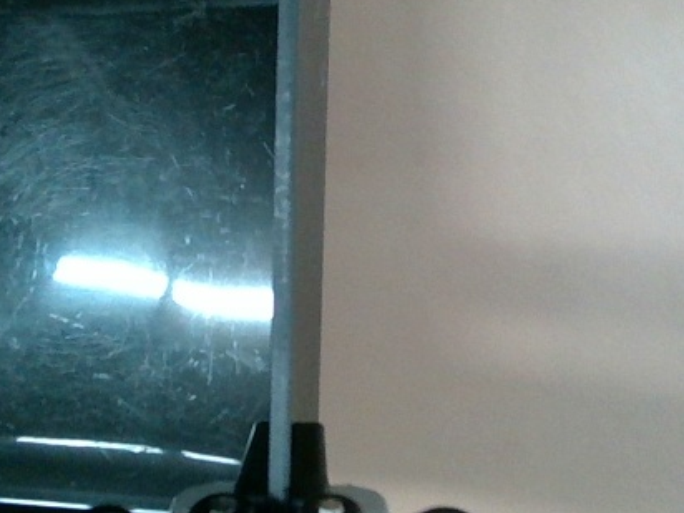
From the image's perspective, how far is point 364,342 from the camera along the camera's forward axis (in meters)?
0.309

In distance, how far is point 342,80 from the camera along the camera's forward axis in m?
0.285

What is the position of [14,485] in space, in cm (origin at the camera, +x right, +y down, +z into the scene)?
(-12.3, 8.6, 24.2)

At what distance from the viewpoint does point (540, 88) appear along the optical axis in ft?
0.923

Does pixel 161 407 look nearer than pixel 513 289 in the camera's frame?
Yes

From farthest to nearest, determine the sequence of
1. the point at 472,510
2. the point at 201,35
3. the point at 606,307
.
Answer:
the point at 472,510, the point at 606,307, the point at 201,35

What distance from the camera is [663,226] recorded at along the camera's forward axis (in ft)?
0.953

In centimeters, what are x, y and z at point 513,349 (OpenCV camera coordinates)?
(8.1, 4.4, 30.6)

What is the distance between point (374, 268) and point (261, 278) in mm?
84

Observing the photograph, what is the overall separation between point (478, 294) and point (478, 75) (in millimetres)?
100

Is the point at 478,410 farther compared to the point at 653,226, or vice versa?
the point at 478,410

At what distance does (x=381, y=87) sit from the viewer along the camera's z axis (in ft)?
0.934

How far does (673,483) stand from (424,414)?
0.125 m

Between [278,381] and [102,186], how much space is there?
0.134 meters

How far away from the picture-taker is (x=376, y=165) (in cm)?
29.2

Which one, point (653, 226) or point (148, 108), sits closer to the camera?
point (148, 108)

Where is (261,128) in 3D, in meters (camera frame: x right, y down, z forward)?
(-0.029, -0.046, 0.227)

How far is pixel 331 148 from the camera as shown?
291 millimetres

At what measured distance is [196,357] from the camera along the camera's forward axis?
0.234 meters

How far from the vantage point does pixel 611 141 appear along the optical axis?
28.4 centimetres

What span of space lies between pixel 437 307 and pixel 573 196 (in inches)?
3.15

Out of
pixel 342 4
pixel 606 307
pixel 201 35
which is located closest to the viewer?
pixel 201 35

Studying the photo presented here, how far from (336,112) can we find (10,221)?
0.464 ft
